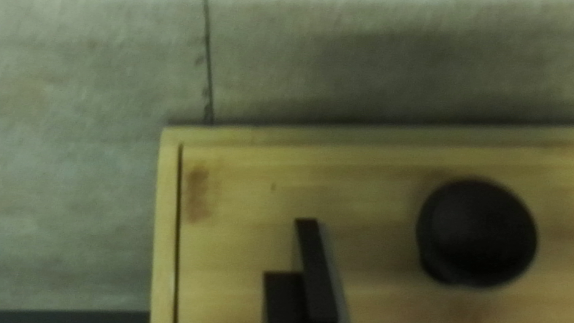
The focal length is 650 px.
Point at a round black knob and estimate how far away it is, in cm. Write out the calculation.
Location: (475, 226)
Edge pixels: (416, 233), (536, 233)
Span in the image = 536 - 416 = 120 px
True span ≈ 3.0 cm
Distance = focal length · true span / span in the image = 650 · 3.0 / 120 = 16.2 cm
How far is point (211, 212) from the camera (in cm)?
19.1
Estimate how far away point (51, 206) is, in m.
0.274
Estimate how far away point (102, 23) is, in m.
0.161
